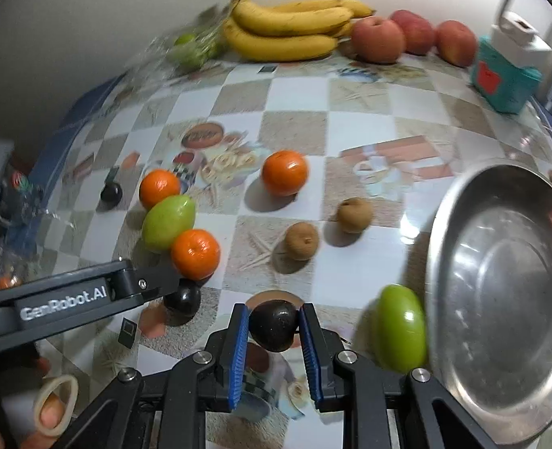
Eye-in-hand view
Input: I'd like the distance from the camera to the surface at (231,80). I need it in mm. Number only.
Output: 284
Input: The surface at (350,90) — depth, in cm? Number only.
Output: 23.7
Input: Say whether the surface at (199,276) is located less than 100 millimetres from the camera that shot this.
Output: Nope.
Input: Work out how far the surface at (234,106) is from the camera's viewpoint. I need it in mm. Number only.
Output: 259
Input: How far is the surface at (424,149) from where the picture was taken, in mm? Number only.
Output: 192
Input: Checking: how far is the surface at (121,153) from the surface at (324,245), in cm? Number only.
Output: 28.7
